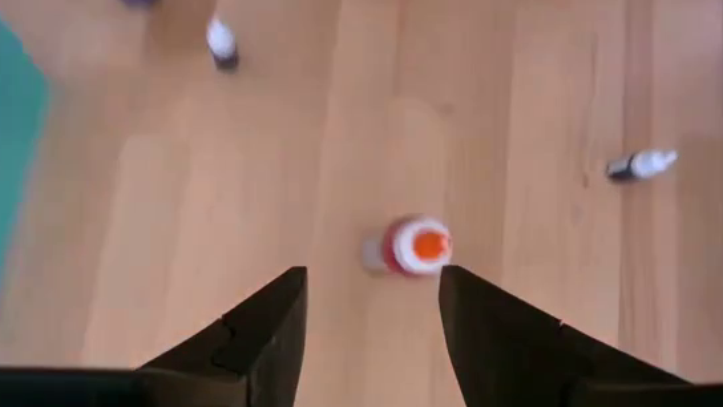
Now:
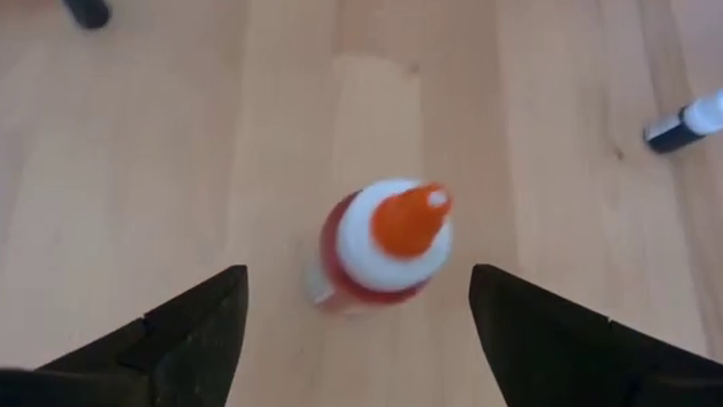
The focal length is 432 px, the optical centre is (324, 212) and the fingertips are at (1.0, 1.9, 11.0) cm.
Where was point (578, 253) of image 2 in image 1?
[543, 251]
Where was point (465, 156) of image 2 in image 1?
[474, 179]
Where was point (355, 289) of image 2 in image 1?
[399, 267]
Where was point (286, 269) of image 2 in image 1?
[351, 246]
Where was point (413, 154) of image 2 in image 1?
[439, 176]
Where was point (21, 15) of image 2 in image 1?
[182, 58]
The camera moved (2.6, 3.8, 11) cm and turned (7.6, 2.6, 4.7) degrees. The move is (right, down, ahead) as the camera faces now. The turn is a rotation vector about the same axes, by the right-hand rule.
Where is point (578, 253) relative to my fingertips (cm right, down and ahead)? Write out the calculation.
Same point in image 1: (543, 251)
Lens distortion: small
Without the rotation = (543, 251) rotated by (-7.6, -2.6, -4.7) degrees = (527, 291)
Parallax in x = 527 − 578 = -51 px
Pixels from centre = 527 − 324 = 203 px
Depth = (focal length × move right − pixels from centre × move ahead) ÷ parallax = (432 × 2.6 − 203 × 11) ÷ (-51) = (1123.2 − 2233) ÷ (-51) = -1109.8 ÷ (-51) = 21.8 cm
Right of the camera ≈ 13.0 cm
Down from the camera ≈ 2.1 cm
Offset = (right, down, depth) − fingertips = (13.0, 2.1, 21.8) − (1.0, 1.9, 11.0) = (12.0, 0.2, 10.8) cm
If I closed now, would that point be between the fingertips? no
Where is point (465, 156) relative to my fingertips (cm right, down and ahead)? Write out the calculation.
Same point in image 1: (474, 179)
Lens distortion: small
Without the rotation = (474, 179) rotated by (-7.6, -2.6, -4.7) degrees = (451, 225)
Parallax in y = 225 − 156 = 69 px
Pixels from centre = 225 − 212 = 13 px
Depth = (focal length × move down − pixels from centre × move ahead) ÷ parallax = (432 × 3.8 − 13 × 11) ÷ 69 = (1641.6 − 143) ÷ 69 = 1498.6 ÷ 69 = 21.7 cm
Right of the camera = (x − centre x) × depth ÷ focal length = (465 − 324) × 21.7 ÷ 432 = 7.1 cm
Down from the camera = (y − centre y) × depth ÷ focal length = (156 − 212) × 21.7 ÷ 432 = -2.8 cm
Offset = (right, down, depth) − fingertips = (7.1, -2.8, 21.7) − (1.0, 1.9, 11.0) = (6.1, -4.7, 10.7) cm
If I closed now, would that point be between the fingertips? no
